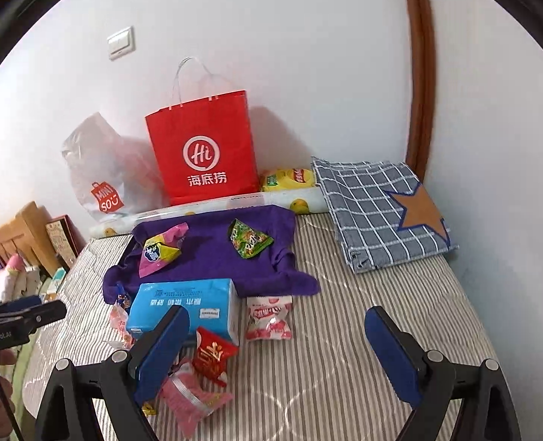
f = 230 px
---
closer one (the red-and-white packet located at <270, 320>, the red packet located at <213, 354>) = The red packet
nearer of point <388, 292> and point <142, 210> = Point <388, 292>
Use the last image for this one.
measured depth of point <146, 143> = 571 mm
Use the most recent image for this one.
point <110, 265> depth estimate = 440 mm
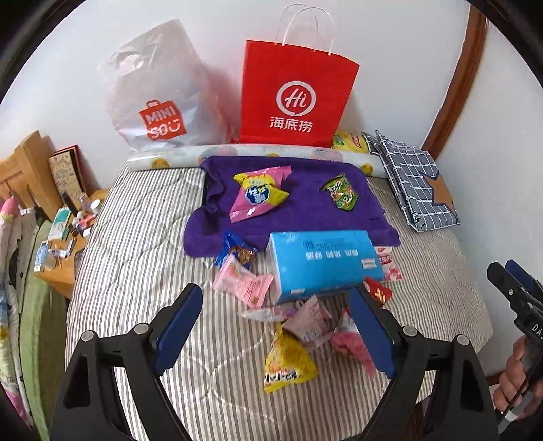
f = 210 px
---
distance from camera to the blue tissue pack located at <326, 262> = 260 mm
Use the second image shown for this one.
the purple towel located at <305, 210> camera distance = 389 mm
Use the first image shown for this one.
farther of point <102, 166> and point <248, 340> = Point <102, 166>
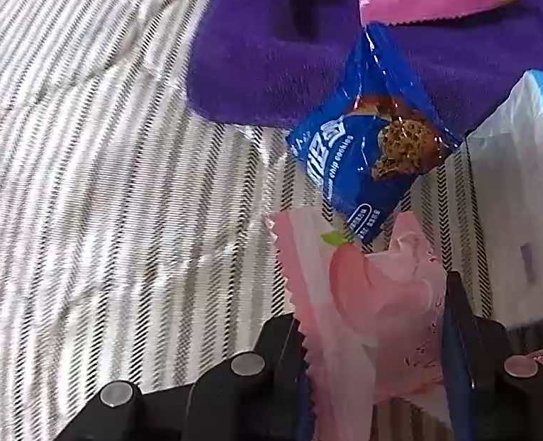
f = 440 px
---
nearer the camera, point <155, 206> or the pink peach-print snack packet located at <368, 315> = The pink peach-print snack packet located at <368, 315>
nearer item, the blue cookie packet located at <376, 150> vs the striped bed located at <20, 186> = The blue cookie packet
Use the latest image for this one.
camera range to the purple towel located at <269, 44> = 149 mm
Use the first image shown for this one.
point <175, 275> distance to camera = 397 mm
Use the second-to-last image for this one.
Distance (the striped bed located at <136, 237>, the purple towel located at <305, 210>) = 313 mm
